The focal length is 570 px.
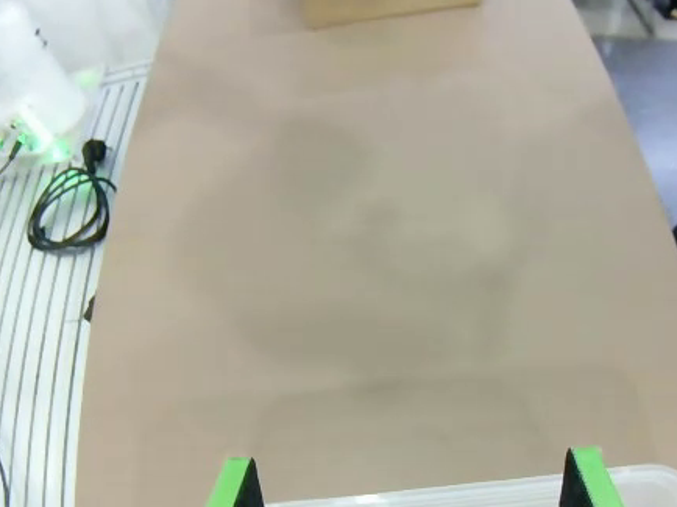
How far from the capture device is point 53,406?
65.0 centimetres

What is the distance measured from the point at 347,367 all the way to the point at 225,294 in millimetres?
142

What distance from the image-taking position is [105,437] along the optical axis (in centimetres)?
48.2

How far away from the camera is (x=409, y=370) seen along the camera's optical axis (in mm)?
475

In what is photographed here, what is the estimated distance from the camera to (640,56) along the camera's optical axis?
1.93 m

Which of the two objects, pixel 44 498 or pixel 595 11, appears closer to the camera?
pixel 44 498

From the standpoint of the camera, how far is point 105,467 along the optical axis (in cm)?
46.7

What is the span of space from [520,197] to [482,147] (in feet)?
0.25

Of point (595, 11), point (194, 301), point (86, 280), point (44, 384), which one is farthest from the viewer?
point (595, 11)

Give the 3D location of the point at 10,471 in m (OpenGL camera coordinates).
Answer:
(-0.433, -0.266, -0.613)

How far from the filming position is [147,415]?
0.49 meters

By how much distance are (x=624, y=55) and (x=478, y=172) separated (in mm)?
1808

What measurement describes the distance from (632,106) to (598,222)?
156.8 cm

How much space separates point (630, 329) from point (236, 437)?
364mm

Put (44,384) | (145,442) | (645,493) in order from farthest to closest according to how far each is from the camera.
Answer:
(44,384) > (145,442) > (645,493)

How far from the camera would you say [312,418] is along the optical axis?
465 mm

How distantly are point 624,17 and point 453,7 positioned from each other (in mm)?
1821

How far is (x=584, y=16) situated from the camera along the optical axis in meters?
2.08

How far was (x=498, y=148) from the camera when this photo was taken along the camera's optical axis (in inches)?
23.16

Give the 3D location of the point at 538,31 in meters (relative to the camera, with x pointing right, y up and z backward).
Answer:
(0.258, 0.301, -0.689)

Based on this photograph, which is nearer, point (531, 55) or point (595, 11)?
point (531, 55)

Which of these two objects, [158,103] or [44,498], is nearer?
[44,498]

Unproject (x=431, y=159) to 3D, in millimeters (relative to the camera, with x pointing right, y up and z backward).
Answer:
(96, 100, -592)
